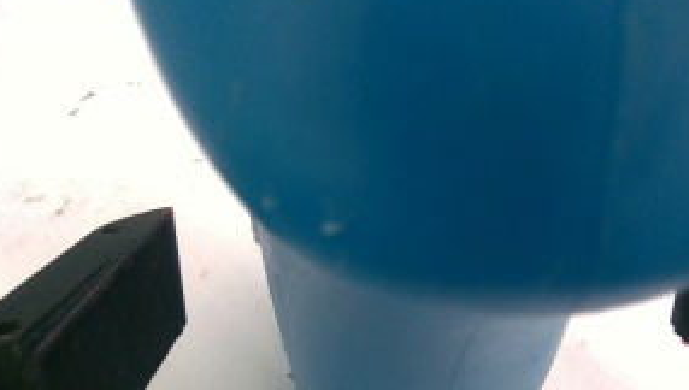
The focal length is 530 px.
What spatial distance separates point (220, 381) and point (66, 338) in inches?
4.37

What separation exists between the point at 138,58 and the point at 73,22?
0.05m

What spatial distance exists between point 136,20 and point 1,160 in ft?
0.32

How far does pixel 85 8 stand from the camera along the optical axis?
10.99 inches

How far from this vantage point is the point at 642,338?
167 mm

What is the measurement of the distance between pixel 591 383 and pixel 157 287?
0.454ft

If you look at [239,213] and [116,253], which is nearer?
[116,253]

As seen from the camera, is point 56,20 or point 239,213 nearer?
point 239,213

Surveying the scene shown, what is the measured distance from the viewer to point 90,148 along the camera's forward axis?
223 mm

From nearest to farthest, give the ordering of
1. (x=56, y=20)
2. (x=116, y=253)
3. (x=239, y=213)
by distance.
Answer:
(x=116, y=253), (x=239, y=213), (x=56, y=20)

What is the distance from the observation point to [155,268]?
0.08 metres

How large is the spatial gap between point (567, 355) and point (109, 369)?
0.14m

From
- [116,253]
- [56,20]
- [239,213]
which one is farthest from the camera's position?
[56,20]

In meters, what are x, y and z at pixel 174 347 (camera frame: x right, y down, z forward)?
(-0.055, 0.049, 0.173)

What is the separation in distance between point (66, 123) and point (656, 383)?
0.25 meters

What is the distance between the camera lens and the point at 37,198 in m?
0.21

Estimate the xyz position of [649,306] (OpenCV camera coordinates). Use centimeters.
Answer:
(10.5, 3.9, 17.4)

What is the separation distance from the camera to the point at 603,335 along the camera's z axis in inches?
6.62

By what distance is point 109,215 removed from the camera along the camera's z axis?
0.667 feet

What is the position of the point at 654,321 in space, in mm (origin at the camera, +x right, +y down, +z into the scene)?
(105, 43, 170)

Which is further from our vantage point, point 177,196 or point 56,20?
point 56,20

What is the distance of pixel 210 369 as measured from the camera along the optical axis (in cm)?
16.8

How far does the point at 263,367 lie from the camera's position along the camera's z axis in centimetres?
16.7
